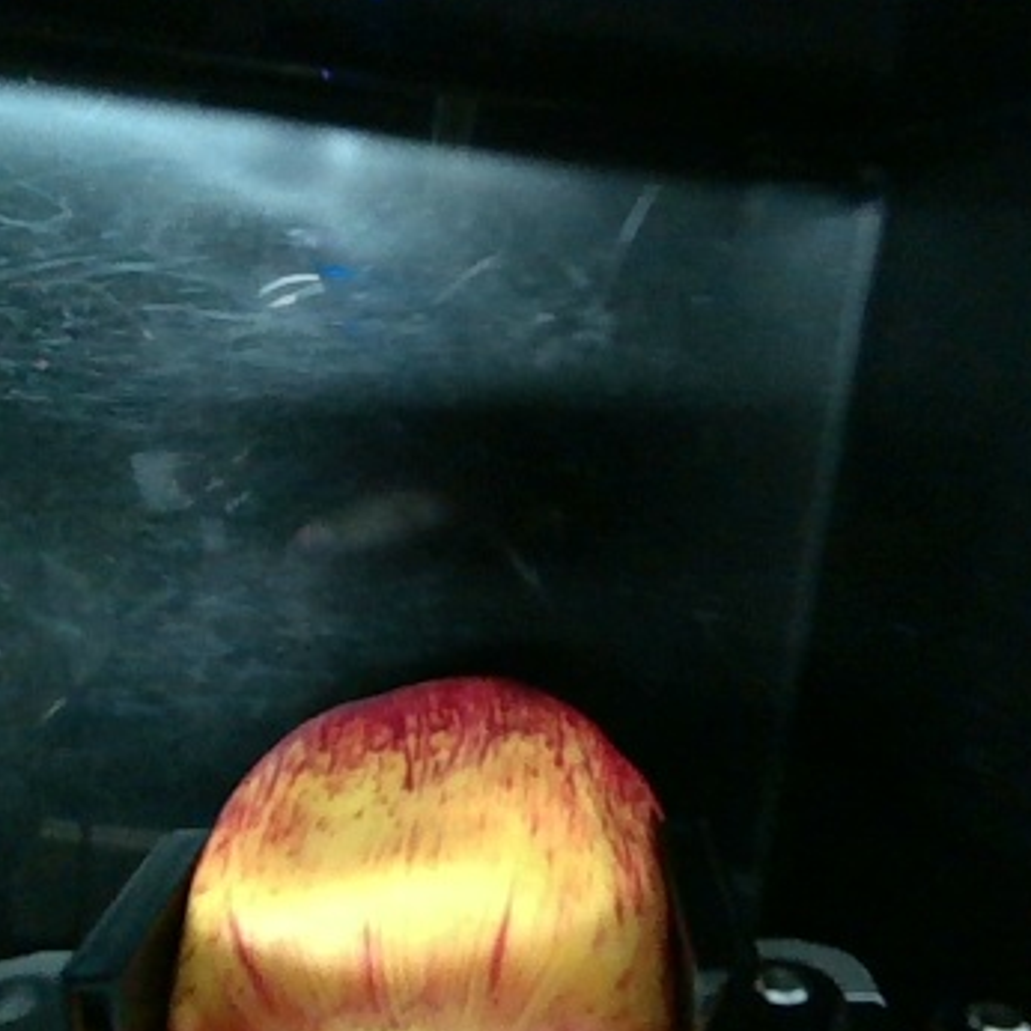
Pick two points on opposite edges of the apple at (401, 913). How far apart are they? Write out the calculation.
Real span ≈ 5.7 cm
Opposite edges: (186, 913), (677, 913)
Apparent span = 677 − 186 = 491 px
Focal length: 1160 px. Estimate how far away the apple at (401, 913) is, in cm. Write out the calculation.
Depth = focal length × real span / apparent span = 1160 × 5.7 / 491 = 13.5 cm
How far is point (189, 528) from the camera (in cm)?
20.2
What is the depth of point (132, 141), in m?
0.188
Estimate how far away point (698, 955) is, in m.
0.122
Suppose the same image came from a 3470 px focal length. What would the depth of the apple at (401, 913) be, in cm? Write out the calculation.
Depth = focal length × real span / apparent span = 3470 × 5.7 / 491 = 40.3 cm
